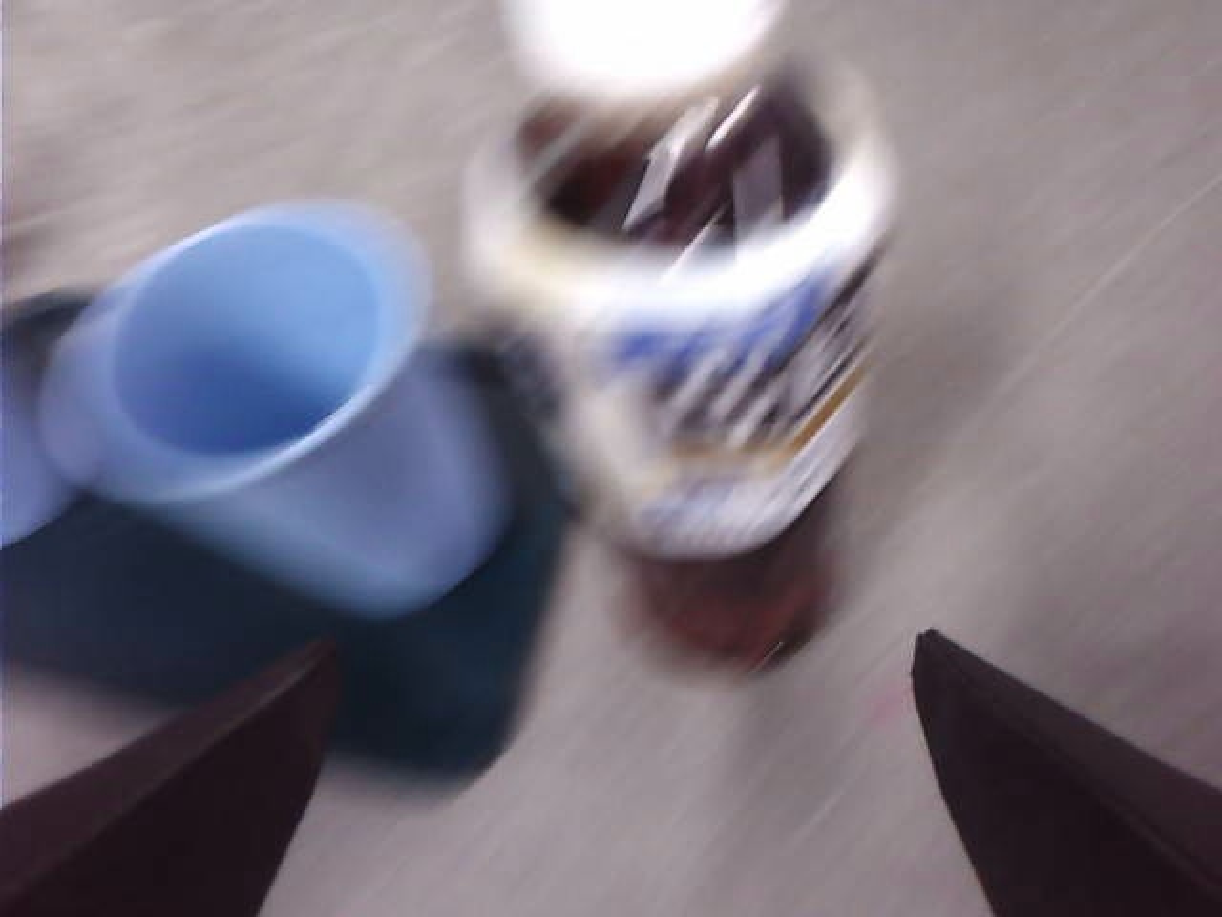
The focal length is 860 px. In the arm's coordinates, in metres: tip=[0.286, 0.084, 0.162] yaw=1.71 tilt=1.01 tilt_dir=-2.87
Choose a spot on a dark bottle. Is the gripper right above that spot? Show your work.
Dark bottle: pixel (707, 365)
Where the gripper would land: (723, 860)
Error right in the picture: about 0.015 m
Error up in the picture: about 0.033 m
Picture right, in the arm's axes = (cos(yaw), sin(yaw)) = (cos(1.71), sin(1.71)) = (-0.139, 0.990)
Picture up, in the arm's axes = (-sin(yaw), cos(yaw)) = (-0.990, -0.139)
Move = error right * picture right + error up * picture up = 0.015 * (-0.139, 0.990) + 0.033 * (-0.990, -0.139) = (-0.035, 0.010) m
Target = tip + move = (0.286, 0.084) + (-0.035, 0.010) = (0.251, 0.094) m
Distance to move = sqrt((-0.035)^2 + 0.010^2) = 0.036 m
Lined up (within 0.02 m)? 0.036 >= 0.02, so no
